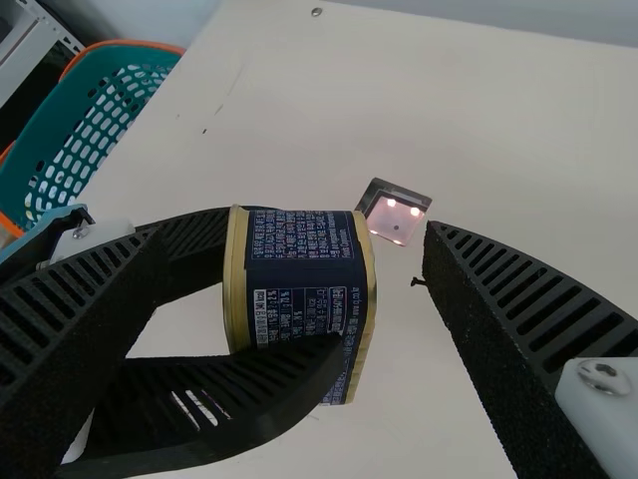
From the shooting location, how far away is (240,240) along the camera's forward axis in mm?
135

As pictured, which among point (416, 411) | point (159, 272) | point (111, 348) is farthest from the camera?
point (416, 411)

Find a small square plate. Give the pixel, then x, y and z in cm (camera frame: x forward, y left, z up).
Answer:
[396, 215], at (36.3, -7.1, 2.2)

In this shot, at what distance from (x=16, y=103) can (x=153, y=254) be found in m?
1.23

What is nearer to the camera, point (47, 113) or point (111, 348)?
point (111, 348)

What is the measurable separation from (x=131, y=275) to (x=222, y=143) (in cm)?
40.4

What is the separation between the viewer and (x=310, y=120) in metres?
0.44

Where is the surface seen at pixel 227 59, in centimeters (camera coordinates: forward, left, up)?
(53.5, 12.6, 24.6)

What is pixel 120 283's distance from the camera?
95 mm

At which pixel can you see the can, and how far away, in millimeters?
(303, 269), 128 millimeters

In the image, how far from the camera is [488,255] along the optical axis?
0.318 ft

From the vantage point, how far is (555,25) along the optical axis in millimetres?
402

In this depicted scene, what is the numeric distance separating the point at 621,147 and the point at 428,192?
0.16 m

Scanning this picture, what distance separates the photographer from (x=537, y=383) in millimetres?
66

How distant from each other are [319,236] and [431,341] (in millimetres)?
212

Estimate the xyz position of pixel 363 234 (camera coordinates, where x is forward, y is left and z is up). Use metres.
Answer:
(0.141, -0.016, 0.002)

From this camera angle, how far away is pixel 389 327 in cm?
32.8

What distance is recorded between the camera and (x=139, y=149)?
530mm

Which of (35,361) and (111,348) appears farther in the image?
(111,348)
